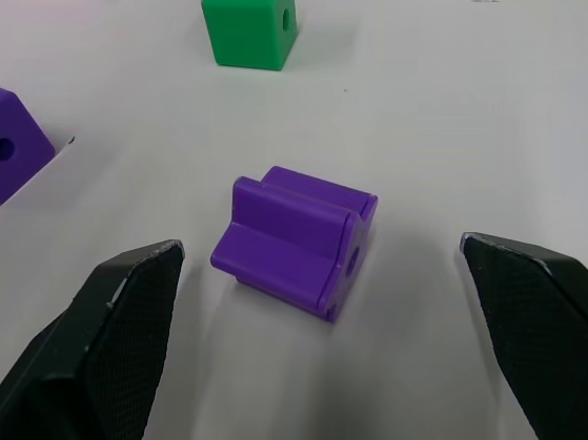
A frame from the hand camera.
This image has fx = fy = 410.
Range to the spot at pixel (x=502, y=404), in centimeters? about 8.8 cm
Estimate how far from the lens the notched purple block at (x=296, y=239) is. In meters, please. about 0.096 m
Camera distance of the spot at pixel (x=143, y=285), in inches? about 3.0 in
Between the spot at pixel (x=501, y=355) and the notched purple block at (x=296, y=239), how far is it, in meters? about 0.050 m
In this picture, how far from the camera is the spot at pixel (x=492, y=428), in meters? about 0.085 m
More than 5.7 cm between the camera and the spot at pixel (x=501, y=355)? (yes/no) yes
